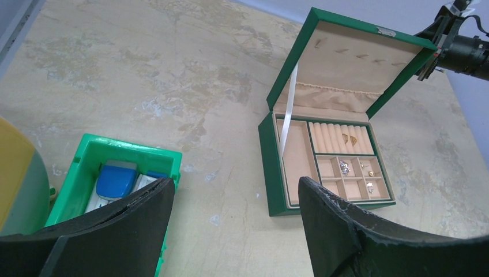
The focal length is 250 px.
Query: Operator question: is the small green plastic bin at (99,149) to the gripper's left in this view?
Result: yes
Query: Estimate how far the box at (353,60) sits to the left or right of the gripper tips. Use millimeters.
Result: 179 mm right
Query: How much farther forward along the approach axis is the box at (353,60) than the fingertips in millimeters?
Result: ~284 mm
